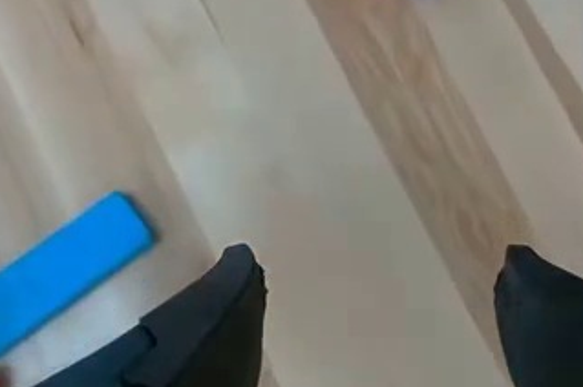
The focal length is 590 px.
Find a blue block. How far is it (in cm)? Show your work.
Pixel: (22, 296)
Opposite edges: (31, 250), (69, 304)
Size in the image = sqrt((69 - 31)**2 + (304 - 250)**2) = 66 px
True size ~ 2.4 cm
Distance from the camera = focal length * true size / size in the image = 590 * 2.4 / 66 = 21.5 cm
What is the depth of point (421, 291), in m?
0.257
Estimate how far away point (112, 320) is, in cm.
23.4
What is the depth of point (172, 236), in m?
0.243
